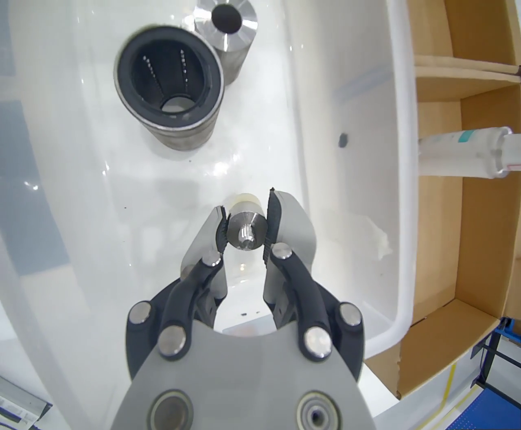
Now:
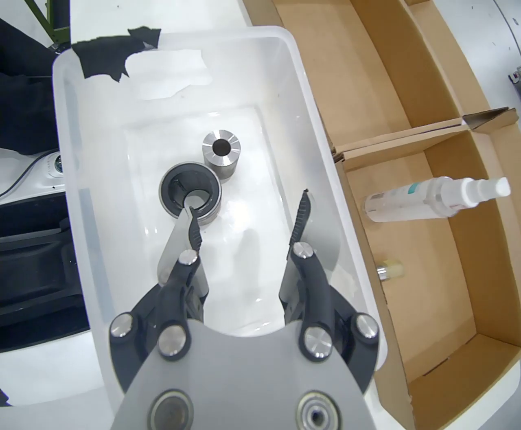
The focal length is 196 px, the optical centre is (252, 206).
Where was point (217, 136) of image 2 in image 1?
[220, 0]
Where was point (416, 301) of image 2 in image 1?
hidden
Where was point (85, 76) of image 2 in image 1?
out of view
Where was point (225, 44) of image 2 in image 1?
out of view
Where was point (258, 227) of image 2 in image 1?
[262, 162]
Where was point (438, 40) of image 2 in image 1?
out of view
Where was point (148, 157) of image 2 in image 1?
[107, 35]
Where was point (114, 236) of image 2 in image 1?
[58, 152]
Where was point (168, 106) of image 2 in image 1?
out of view
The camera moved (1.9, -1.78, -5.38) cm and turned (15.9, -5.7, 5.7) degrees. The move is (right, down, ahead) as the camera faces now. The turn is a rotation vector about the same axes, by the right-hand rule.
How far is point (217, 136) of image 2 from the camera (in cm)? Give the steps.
In image 1: (220, 0)
Lens distortion: too large to triangulate
Depth by eye ≈ 19.4 cm
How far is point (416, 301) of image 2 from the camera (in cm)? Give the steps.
In image 1: hidden, so can't triangulate
Depth by eye ≈ 25.3 cm
